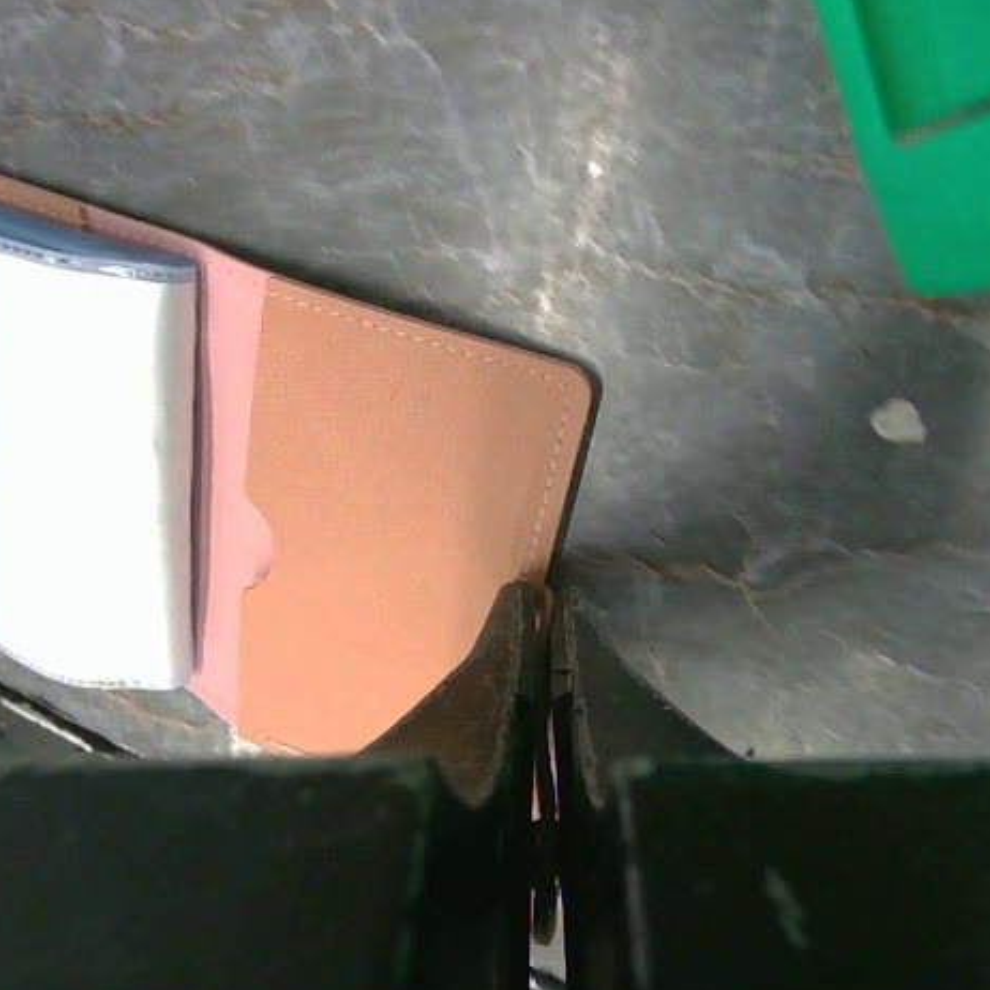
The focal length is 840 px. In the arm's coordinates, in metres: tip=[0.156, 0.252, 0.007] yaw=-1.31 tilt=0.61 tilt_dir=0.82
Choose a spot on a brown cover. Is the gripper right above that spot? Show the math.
Brown cover: at (412, 459)
Where the gripper would land: (555, 593)
Error right in the picture ≈ -0.025 m
Error up in the picture ≈ 0.024 m
Picture right, in the arm's axes = (cos(yaw), sin(yaw)) = (cos(-1.31), sin(-1.31)) = (0.258, -0.966)
Picture up, in the arm's axes = (-sin(yaw), cos(yaw)) = (0.966, 0.258)
Move = error right × picture right + error up × picture up = -0.025 × (0.258, -0.966) + 0.024 × (0.966, 0.258) = (0.017, 0.030) m
New position = tip + move = (0.156, 0.252) + (0.017, 0.030) = (0.173, 0.282) m
Length of the move = √(0.017² + 0.030²) = 0.034 m
Lined up (within 0.02 m)? 0.034 ≥ 0.02, so no
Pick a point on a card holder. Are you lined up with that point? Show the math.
Card holder: at (43, 337)
Where the gripper would land: (555, 593)
Error right in the picture ≈ -0.090 m
Error up in the picture ≈ 0.046 m
Picture right, in the arm's axes = (cos(yaw), sin(yaw)) = (cos(-1.31), sin(-1.31)) = (0.258, -0.966)
Picture up, in the arm's axes = (-sin(yaw), cos(yaw)) = (0.966, 0.258)
Move = error right × picture right + error up × picture up = -0.090 × (0.258, -0.966) + 0.046 × (0.966, 0.258) = (0.021, 0.099) m
New position = tip + move = (0.156, 0.252) + (0.021, 0.099) = (0.177, 0.351) m
Length of the move = √(0.021² + 0.099²) = 0.101 m
Lined up (within 0.02 m)? 0.101 ≥ 0.02, so no
